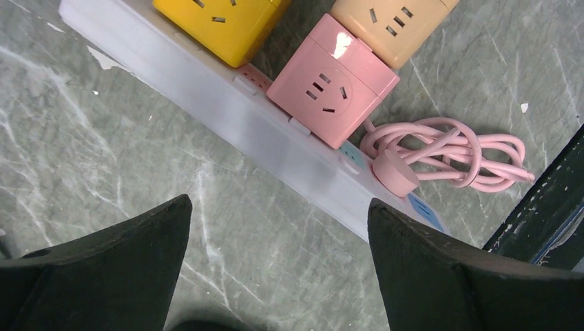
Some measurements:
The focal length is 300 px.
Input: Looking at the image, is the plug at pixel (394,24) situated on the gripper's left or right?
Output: right
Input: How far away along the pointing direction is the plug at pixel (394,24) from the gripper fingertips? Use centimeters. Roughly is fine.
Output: 9 centimeters
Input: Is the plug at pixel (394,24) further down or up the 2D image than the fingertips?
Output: up
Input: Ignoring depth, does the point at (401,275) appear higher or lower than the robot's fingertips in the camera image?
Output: lower
